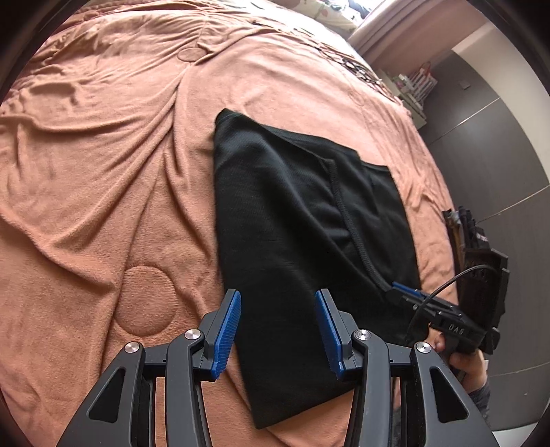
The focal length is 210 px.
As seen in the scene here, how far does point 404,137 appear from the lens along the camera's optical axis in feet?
1.464

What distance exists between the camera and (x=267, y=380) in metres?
0.137

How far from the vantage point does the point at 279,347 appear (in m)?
0.149

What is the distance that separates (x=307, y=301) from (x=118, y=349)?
0.153m

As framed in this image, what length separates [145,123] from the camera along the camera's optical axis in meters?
0.165

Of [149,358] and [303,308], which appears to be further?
[303,308]

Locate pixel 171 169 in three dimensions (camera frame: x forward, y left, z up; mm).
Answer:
(161, 91, 60)

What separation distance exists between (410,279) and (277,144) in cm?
25.2

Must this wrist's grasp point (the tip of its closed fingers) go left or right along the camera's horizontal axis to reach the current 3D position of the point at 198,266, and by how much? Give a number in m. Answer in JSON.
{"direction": "left", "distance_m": 0.057}

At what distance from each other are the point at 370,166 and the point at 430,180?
33.5 cm

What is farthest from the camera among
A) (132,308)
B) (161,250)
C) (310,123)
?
(310,123)

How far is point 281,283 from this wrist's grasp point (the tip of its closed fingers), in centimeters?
3.3

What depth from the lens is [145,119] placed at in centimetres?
16.6

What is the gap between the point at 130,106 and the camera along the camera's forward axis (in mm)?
163

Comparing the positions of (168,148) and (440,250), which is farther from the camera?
(440,250)

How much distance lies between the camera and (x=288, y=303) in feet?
0.529

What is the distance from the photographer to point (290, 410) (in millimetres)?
133

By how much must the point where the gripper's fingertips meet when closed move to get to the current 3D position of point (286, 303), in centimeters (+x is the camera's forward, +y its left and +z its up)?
(3.0, -0.8, -1.7)

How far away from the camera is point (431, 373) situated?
49 mm

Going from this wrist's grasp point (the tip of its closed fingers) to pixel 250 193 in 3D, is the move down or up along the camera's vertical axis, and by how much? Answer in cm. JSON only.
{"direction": "up", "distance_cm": 7.2}

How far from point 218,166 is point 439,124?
176.3cm

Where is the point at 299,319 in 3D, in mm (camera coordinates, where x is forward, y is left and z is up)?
(161, -19, -66)

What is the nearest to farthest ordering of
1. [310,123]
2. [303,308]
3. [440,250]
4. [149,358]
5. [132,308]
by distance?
[149,358] < [132,308] < [303,308] < [310,123] < [440,250]

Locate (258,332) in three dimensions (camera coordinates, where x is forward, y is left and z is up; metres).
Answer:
(0.148, 0.014, -0.071)

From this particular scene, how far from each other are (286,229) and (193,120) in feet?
0.514

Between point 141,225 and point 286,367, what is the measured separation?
0.159 m
